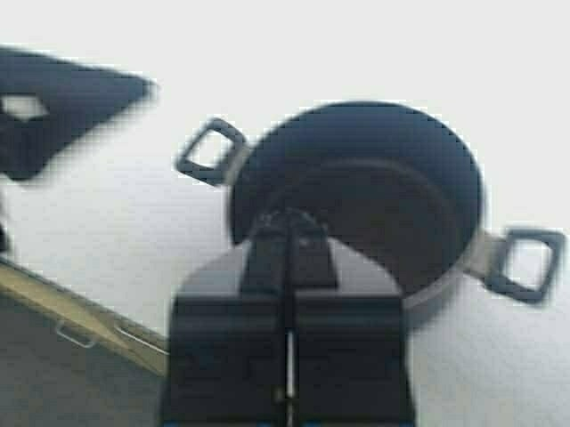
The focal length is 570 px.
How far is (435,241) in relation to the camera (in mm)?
532

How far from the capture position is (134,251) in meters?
0.571

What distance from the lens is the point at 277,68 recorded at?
2.249 ft

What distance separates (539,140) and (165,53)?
455 mm

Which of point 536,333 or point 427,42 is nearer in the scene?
point 536,333

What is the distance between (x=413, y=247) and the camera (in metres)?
0.532

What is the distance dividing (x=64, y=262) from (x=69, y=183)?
0.097 meters

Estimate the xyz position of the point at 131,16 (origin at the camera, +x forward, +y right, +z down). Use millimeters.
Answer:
(761, -238, -246)

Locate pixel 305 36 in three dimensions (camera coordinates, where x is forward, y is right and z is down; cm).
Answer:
(71.1, -0.6, -20.4)

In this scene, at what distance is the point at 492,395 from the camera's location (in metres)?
0.470

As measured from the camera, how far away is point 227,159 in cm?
61.9

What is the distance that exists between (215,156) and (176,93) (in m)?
0.109

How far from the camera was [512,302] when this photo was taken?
51.0 cm

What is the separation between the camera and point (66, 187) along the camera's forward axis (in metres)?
0.621

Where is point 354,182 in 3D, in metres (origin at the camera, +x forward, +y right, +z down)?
(0.572, 0.044, -0.017)

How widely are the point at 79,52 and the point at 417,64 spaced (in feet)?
1.401

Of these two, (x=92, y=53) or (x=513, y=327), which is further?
(x=92, y=53)

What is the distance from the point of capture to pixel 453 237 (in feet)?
1.741

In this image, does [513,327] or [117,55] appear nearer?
[513,327]

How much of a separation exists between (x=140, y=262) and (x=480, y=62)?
1.437ft

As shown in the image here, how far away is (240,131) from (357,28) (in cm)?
20.5
